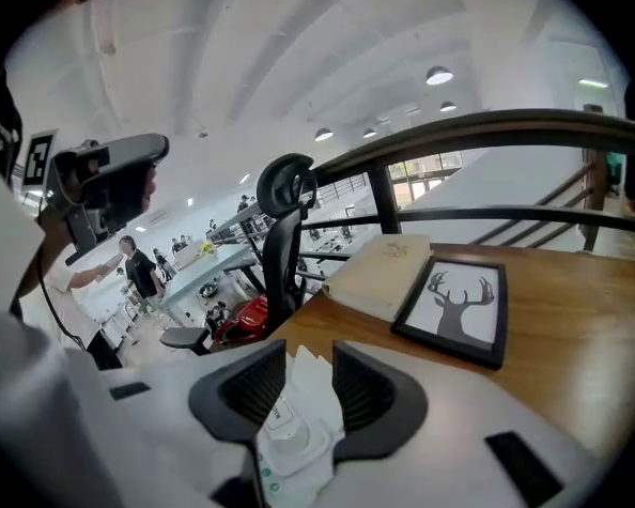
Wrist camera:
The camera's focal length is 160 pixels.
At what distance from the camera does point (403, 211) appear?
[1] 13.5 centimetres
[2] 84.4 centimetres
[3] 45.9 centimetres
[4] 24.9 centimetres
[3]
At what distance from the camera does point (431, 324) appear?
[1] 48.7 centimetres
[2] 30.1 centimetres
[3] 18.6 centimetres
[3]
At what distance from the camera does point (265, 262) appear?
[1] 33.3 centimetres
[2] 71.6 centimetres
[1]
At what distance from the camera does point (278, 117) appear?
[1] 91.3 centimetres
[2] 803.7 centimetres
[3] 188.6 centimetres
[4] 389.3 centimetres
[4]
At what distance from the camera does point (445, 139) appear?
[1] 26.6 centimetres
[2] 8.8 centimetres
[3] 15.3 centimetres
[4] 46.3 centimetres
[1]
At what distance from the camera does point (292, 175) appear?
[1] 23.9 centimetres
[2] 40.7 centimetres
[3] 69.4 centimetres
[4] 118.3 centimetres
[2]
